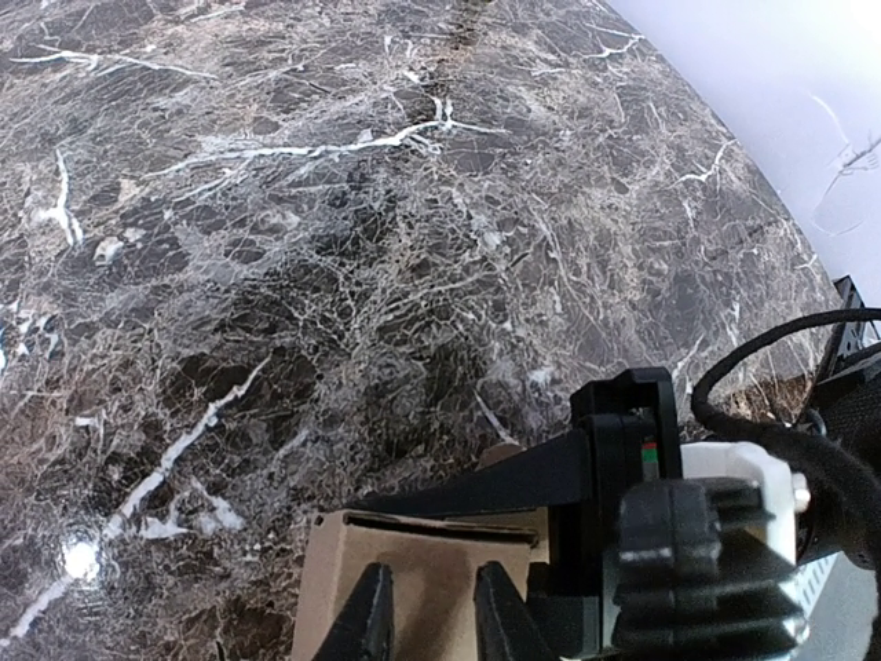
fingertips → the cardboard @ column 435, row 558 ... 1.0 cm
